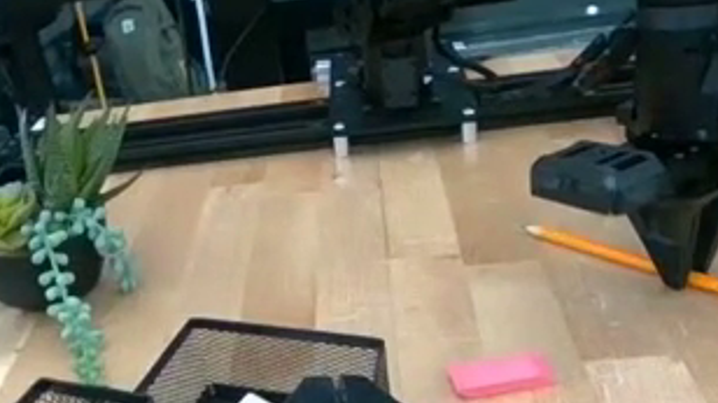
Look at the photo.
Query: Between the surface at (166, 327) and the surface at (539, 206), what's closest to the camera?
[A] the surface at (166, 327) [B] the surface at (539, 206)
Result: A
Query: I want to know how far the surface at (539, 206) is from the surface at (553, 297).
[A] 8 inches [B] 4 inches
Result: B
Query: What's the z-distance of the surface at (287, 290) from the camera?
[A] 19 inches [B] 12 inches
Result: A
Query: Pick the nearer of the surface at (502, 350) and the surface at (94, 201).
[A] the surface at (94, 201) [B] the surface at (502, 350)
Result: B
